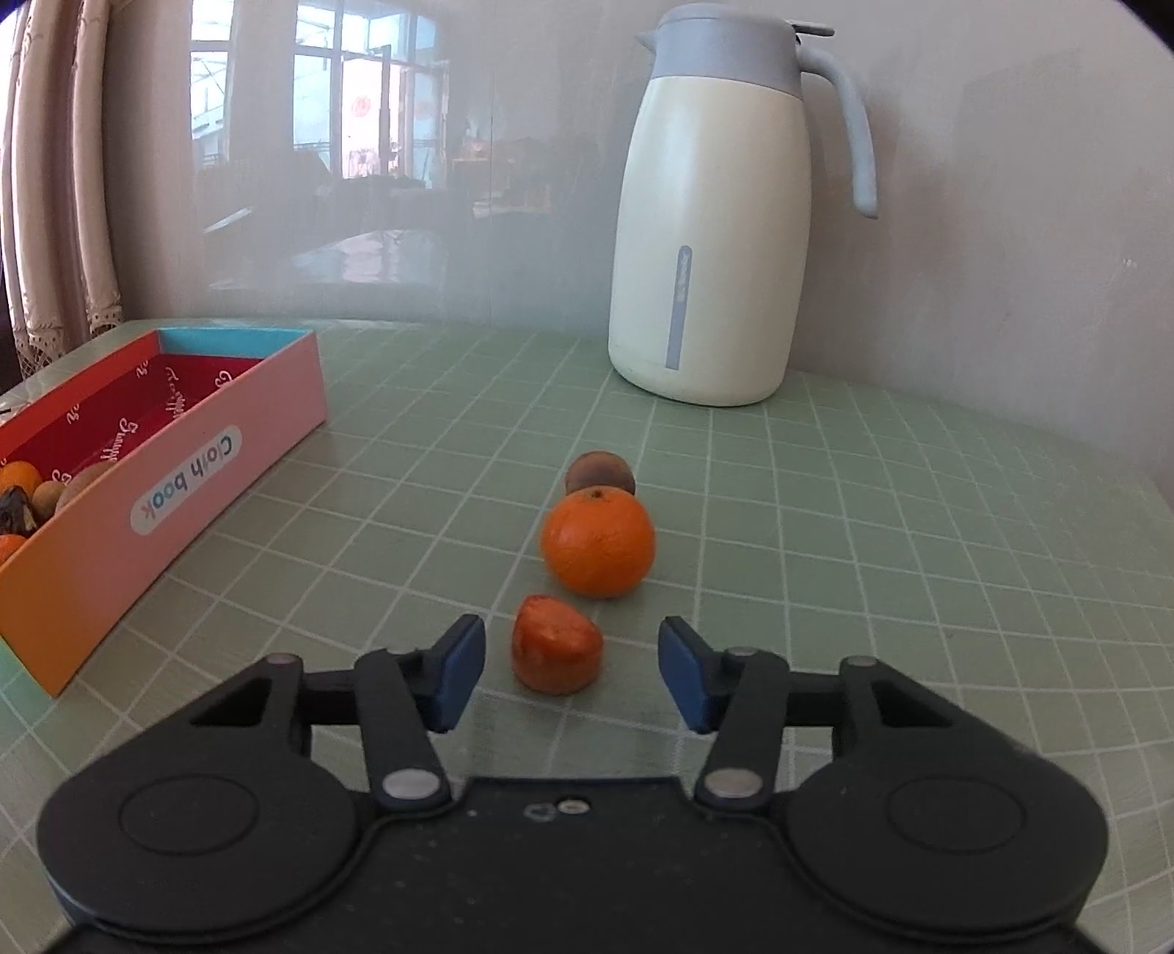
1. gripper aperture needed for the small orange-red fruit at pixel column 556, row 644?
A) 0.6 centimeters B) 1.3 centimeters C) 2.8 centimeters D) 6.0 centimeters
C
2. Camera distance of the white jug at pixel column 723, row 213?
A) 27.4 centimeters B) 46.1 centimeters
A
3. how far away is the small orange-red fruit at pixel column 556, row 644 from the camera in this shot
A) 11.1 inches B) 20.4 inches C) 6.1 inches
C
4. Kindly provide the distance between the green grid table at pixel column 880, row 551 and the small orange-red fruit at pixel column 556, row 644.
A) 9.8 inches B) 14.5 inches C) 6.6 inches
C
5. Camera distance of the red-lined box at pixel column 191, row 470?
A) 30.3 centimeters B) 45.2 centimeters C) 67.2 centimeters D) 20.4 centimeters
D
